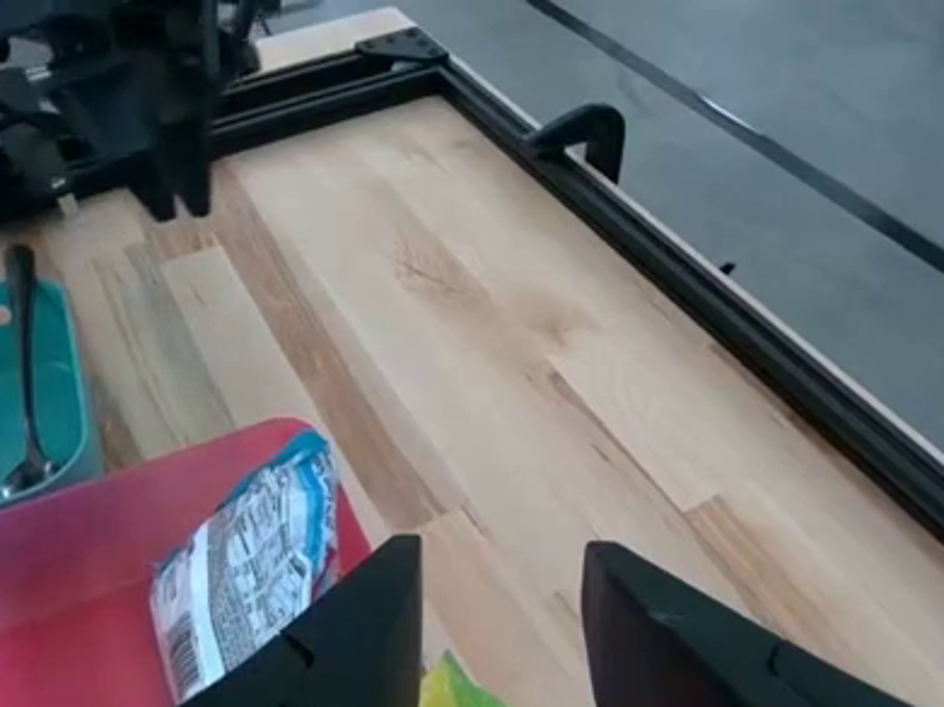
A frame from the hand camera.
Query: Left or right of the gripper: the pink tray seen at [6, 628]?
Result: left
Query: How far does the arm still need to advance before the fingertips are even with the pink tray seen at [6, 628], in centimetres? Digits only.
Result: 20.5
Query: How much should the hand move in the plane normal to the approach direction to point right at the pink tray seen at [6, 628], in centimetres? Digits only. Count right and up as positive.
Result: (-20.4, -15.0)
